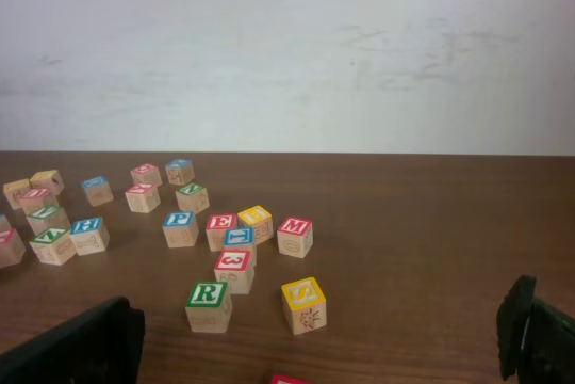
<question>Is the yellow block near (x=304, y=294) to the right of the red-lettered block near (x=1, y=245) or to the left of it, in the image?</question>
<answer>right</answer>
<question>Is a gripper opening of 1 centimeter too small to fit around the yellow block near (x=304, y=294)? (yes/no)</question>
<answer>yes</answer>
